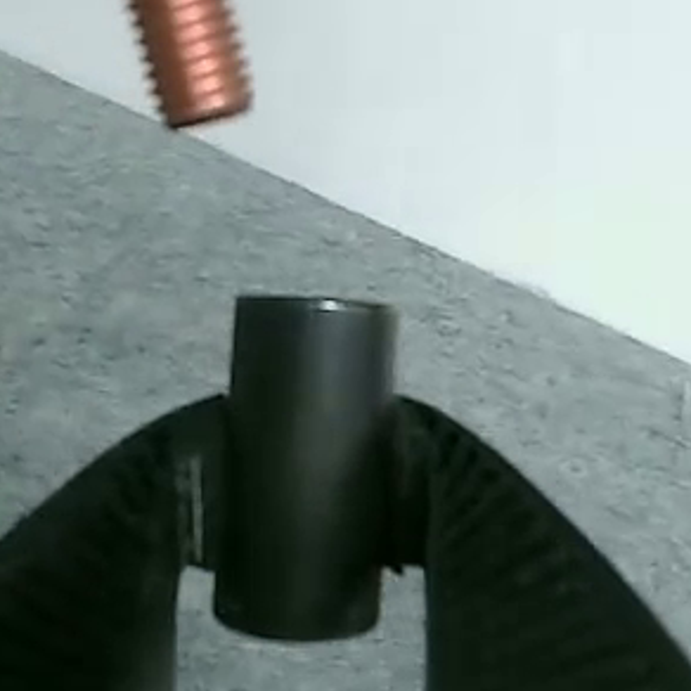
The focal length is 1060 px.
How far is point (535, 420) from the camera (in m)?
0.398
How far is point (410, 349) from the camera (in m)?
0.428
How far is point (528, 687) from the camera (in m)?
0.083
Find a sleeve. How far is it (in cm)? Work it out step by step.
Position in the image: (313, 391)
Opposite edges: (282, 640), (320, 297)
Size in pixels = √((320 - 282)² + (640 - 297)²) = 345 px
True size ≈ 3.4 cm
Depth = focal length · true size / size in pixels = 1060 · 3.4 / 345 = 10.4 cm
